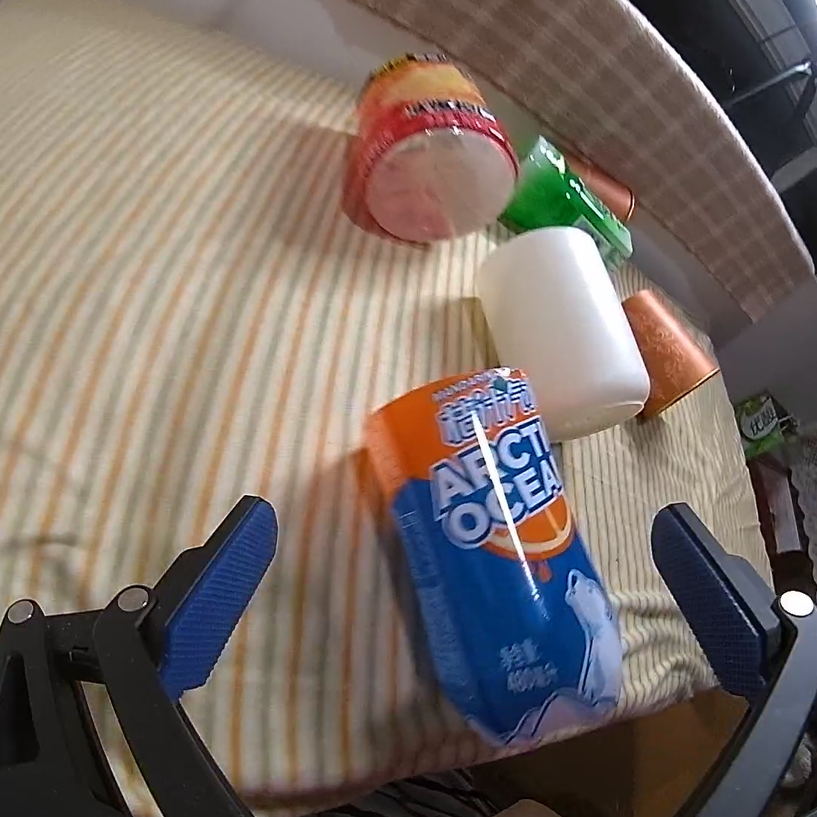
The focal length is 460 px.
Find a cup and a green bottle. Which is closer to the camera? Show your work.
Cup: at (551, 305), depth ~ 21.6 cm
Green bottle: at (551, 196), depth ~ 31.0 cm
Compare the depths: 21.6 < 31.0
Closer: cup
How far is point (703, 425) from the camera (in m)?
0.414
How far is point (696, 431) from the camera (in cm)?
39.4
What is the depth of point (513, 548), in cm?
12.7
